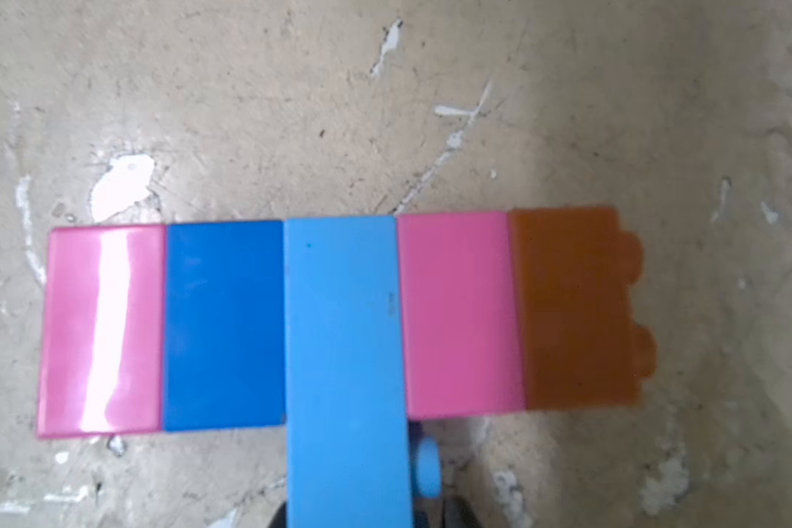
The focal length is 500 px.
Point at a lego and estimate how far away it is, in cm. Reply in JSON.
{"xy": [222, 389], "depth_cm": 7.9}
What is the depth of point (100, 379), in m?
0.078
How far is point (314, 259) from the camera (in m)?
0.082
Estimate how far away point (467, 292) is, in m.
0.082
